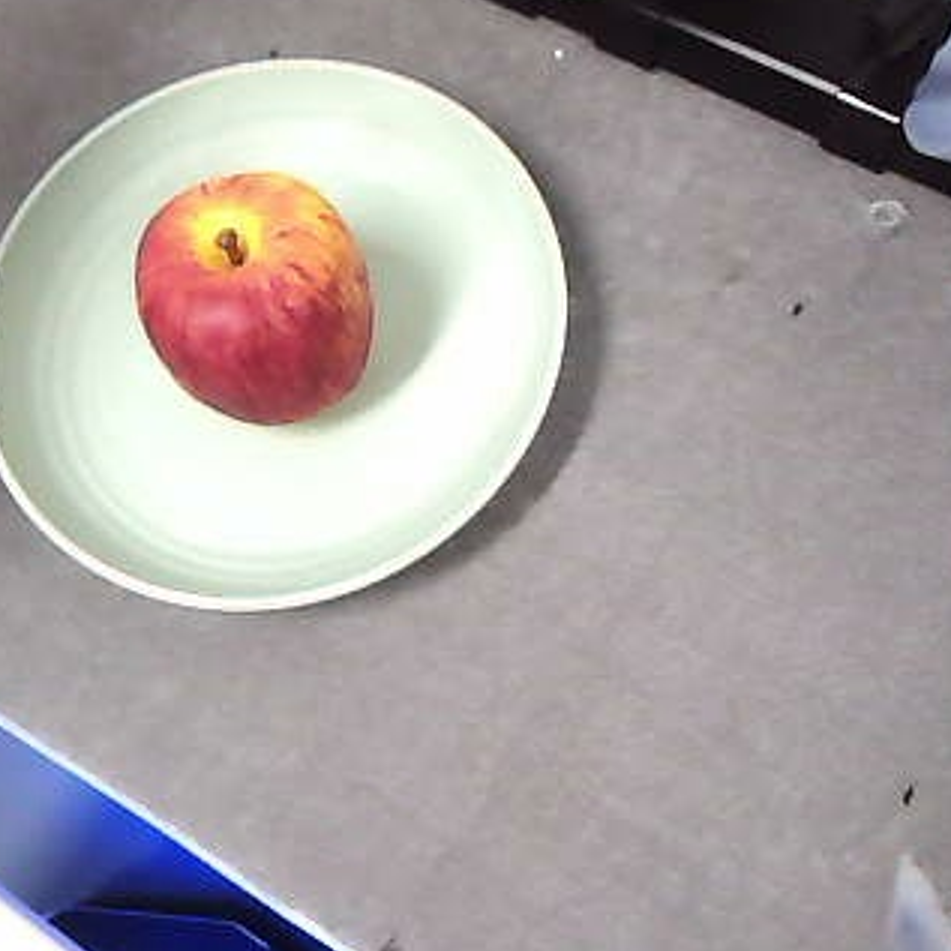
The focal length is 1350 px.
Operator: Which is narrower when measured in real life, the apple or the green plate near (196, 508)?
1: the apple
2: the green plate
Robot: 1
Operator: how far and which way, in camera directions (left/right, up/down, forward/back), is the green plate near (196, 508) from the apple near (250, 271)?
1: 2.5 centimetres to the left, 6.3 centimetres down, 5.1 centimetres forward
2: 2.5 centimetres to the right, 6.3 centimetres down, 5.1 centimetres forward
3: 2.5 centimetres to the right, 6.3 centimetres up, 5.1 centimetres forward
4: 2.5 centimetres to the left, 6.3 centimetres up, 5.1 centimetres forward
Robot: 1
